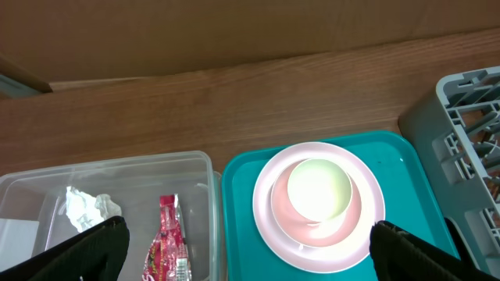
If you convert top-origin pixel y to y-up coordinates using y' = height - y, which has the smaller y', the small white cup @ (320,186) or the red snack wrapper @ (167,266)?
the red snack wrapper
Going by the picture, should the red snack wrapper @ (167,266) be shifted left or right to make it more off-centre?
left
After a vertical flip (top swapped with bottom), which half of the image would the pink plate @ (326,260) be in, left or right?
right
Putting the small white cup @ (320,186) and the red snack wrapper @ (167,266) in a lunchbox without changing their sideways order in the image, on which side does the small white cup @ (320,186) end up: left or right?
right
